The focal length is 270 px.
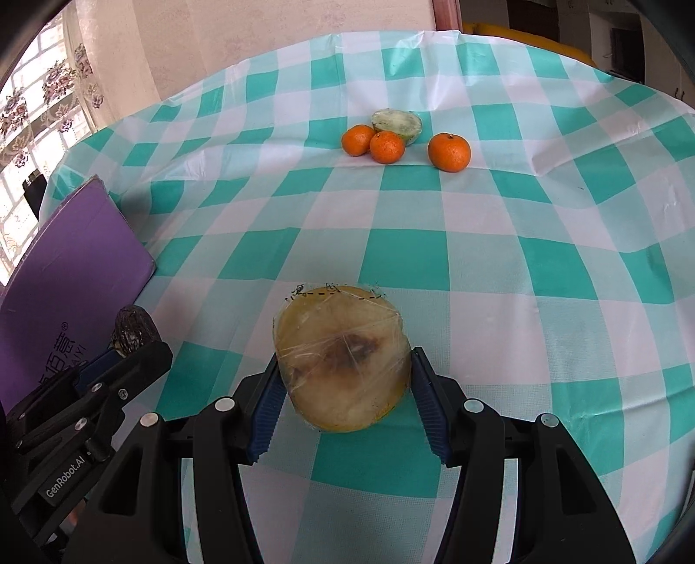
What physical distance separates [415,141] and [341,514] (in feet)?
1.177

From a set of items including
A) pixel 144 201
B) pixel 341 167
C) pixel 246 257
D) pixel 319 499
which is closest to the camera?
pixel 319 499

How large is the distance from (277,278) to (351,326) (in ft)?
0.307

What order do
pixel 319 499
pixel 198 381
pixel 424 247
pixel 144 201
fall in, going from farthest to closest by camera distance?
pixel 144 201
pixel 424 247
pixel 198 381
pixel 319 499

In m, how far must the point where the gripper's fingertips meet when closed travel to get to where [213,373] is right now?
0.086

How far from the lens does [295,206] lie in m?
0.240

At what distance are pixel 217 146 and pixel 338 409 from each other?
0.380 m

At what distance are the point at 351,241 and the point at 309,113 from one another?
26.4 centimetres

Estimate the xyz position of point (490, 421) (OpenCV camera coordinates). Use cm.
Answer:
(4.3, 4.1, 6.7)

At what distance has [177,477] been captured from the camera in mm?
55

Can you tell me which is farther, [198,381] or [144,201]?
[144,201]

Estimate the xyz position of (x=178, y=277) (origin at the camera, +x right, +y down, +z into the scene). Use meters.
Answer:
(-0.156, -0.010, 0.209)

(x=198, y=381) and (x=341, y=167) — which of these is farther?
(x=341, y=167)

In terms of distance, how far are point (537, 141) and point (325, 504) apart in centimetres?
38.9

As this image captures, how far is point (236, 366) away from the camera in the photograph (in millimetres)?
143

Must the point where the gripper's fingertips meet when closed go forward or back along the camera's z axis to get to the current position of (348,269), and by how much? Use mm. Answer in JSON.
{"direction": "forward", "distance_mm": 48}

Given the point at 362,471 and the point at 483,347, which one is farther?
the point at 483,347

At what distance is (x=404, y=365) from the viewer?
110mm

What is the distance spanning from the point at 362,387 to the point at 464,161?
0.234 m

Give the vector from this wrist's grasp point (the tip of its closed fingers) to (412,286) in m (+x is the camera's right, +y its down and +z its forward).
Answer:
(0.037, -0.037, 0.030)

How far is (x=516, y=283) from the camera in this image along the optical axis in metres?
0.147

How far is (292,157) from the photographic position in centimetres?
31.8

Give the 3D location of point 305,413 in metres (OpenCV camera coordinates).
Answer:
(-0.017, 0.049, 0.096)

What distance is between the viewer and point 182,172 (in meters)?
0.307

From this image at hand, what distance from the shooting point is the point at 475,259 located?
0.165 meters

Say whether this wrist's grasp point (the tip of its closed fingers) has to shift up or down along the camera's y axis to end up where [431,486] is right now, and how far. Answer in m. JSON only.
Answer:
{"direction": "down", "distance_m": 0.050}

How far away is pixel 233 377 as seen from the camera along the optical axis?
13.9cm
